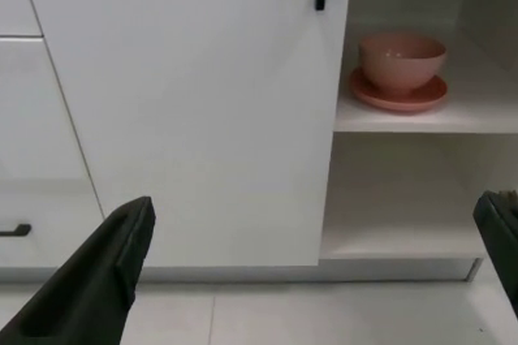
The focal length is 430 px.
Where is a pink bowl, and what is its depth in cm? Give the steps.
Position in the image: (388, 65)
Endpoints: (361, 63), (443, 63)
Apparent size = 443 - 361 = 82 px
Physical size: about 13.1 cm
Distance from the camera = focal length * physical size / apparent size = 430 * 13.1 / 82 = 68.7 cm
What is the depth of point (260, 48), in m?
0.568
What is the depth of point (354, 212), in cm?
92.6
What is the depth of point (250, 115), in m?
0.630
